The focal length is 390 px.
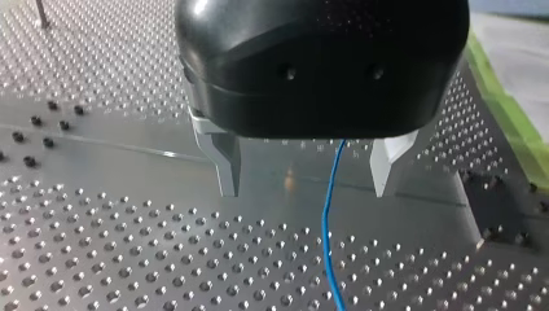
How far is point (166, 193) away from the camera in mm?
355

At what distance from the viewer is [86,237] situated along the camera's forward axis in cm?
30.9

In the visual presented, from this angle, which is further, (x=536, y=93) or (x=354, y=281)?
(x=536, y=93)

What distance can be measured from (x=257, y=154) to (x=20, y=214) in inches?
8.47

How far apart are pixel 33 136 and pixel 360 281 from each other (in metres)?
0.34

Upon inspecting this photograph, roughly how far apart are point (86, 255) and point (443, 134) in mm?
412

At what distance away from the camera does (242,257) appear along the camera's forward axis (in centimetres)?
31.3

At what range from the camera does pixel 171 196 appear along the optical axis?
0.35 m

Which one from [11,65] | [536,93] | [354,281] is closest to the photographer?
[354,281]

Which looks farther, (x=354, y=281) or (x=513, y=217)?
(x=513, y=217)

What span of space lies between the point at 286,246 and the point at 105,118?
0.25m

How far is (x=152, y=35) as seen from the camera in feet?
1.97

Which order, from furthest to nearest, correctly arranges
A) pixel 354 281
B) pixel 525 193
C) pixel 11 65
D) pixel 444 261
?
pixel 11 65 → pixel 525 193 → pixel 444 261 → pixel 354 281

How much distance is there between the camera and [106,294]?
27.5 cm

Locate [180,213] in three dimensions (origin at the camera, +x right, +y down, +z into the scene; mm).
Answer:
(-85, 39, 340)

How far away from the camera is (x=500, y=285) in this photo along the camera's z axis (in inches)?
12.73

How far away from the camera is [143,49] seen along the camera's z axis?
561mm

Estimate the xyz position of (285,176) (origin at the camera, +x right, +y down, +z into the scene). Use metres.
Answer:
(0.007, 0.009, 0.392)

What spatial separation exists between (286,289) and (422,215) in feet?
0.52

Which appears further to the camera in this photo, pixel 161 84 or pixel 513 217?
pixel 161 84

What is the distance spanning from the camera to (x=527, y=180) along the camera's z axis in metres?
0.44

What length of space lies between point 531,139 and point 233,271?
42.5 cm

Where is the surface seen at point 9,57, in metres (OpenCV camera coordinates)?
(-0.342, -0.140, 0.499)
